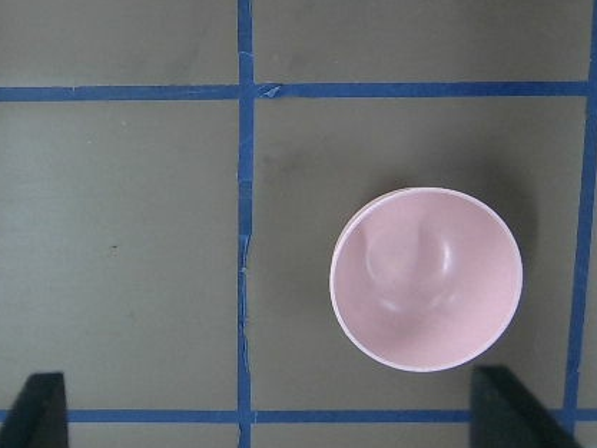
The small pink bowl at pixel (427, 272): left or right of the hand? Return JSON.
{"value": "right"}

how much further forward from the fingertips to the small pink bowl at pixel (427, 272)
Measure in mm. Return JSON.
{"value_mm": 305}

